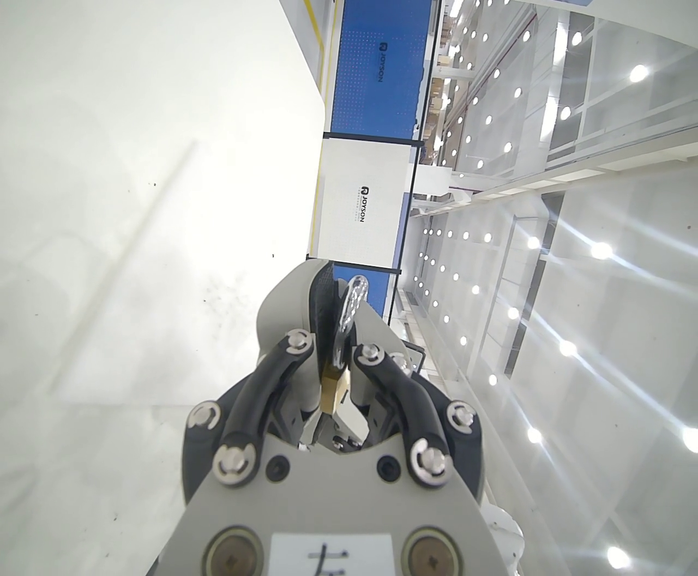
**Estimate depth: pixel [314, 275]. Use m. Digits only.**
0.12

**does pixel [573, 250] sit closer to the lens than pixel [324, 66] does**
No.

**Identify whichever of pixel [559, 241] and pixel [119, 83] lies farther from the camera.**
pixel [559, 241]

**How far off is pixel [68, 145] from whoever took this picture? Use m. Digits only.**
0.12

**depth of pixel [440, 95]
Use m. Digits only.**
5.55

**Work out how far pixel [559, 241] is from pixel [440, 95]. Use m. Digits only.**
4.24

